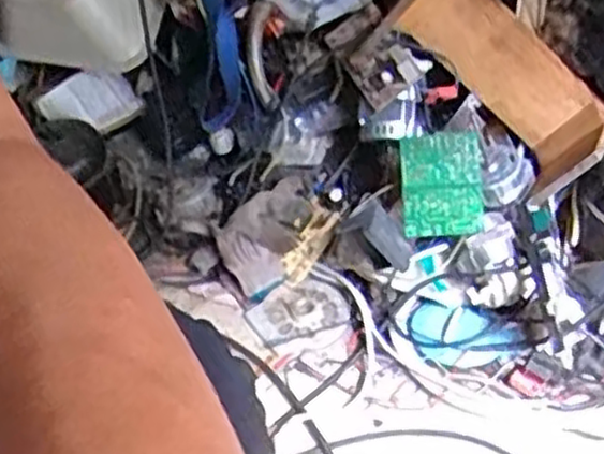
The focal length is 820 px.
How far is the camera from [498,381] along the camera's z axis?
946 mm

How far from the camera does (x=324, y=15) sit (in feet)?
3.50

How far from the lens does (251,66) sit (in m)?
1.03

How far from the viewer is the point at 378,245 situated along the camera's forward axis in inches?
37.06

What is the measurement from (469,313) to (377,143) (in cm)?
24.6

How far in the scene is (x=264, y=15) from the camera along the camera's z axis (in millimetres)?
1011

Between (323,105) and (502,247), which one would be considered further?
(323,105)

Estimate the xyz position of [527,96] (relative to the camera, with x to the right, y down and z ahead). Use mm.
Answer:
(280, -162, 1018)

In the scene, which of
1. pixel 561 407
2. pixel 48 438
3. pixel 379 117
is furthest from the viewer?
pixel 379 117

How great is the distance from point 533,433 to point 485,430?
5.9cm

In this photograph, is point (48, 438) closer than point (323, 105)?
Yes

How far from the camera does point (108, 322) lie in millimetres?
205

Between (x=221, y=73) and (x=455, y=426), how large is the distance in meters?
0.51

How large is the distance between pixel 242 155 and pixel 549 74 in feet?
1.32

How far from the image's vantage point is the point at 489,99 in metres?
1.04

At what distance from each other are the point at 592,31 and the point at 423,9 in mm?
210

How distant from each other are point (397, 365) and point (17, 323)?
796 mm

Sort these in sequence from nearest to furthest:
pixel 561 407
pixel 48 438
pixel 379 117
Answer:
pixel 48 438, pixel 561 407, pixel 379 117

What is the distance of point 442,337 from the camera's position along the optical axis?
1.00m

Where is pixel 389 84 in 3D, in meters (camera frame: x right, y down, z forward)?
(0.107, -0.171, 1.000)

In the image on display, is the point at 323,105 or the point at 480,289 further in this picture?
the point at 323,105

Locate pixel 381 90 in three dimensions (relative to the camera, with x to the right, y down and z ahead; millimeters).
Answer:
(98, -165, 1011)

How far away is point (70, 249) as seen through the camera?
9.39 inches
